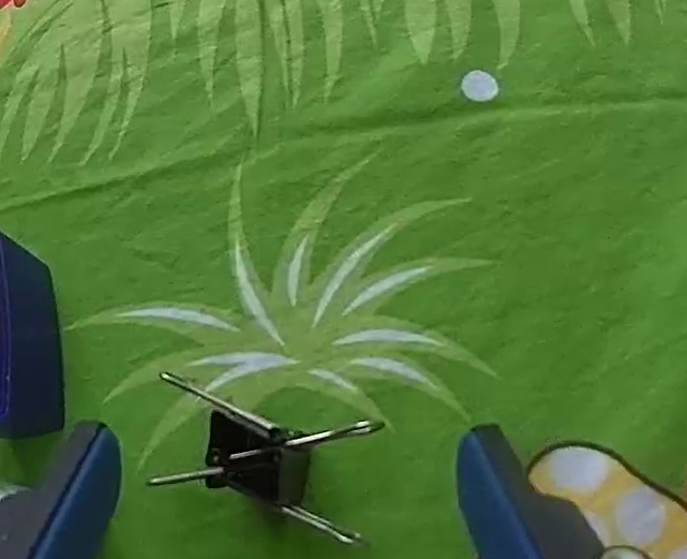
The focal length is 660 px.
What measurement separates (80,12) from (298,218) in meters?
0.120

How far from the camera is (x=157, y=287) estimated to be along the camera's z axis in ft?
0.546

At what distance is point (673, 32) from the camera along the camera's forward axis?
0.165m

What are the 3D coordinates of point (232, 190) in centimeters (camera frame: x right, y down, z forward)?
(-2.9, -2.4, 17.2)

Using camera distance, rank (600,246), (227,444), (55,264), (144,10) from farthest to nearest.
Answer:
(144,10)
(55,264)
(600,246)
(227,444)

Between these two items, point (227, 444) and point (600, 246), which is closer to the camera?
point (227, 444)

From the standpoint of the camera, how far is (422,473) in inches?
5.57

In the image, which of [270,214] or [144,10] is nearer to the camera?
[270,214]

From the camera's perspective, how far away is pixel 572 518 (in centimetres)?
8.8

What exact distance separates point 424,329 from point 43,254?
110 mm

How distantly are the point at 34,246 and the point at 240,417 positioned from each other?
0.305ft

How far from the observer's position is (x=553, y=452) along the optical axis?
0.452 feet

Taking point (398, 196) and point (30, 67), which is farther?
point (30, 67)

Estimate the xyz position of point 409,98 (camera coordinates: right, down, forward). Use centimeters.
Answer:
(1.8, -4.8, 17.1)

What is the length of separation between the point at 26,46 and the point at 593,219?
19.4 cm

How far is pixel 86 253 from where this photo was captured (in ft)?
0.569

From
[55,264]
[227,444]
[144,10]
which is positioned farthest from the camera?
[144,10]

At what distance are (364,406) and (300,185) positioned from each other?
0.194ft

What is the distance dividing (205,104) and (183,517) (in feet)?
0.370

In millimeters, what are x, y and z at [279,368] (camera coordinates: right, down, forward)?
(-15, 21, 154)

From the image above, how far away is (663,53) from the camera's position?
0.536 feet

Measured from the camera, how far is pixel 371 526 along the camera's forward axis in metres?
0.140

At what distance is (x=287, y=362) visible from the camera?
0.155m
